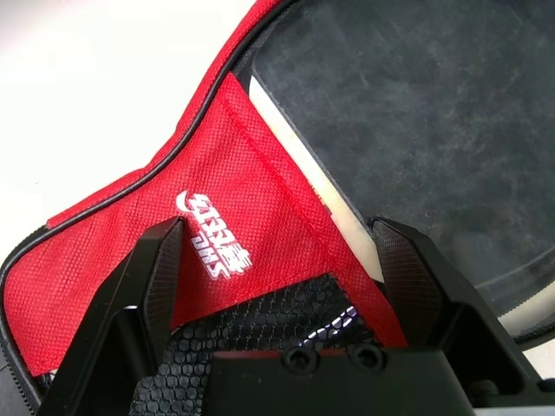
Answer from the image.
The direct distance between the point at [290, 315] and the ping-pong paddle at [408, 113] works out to 8.8cm.
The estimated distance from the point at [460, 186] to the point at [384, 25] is 6.8cm.
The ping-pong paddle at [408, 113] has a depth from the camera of 12.9cm.
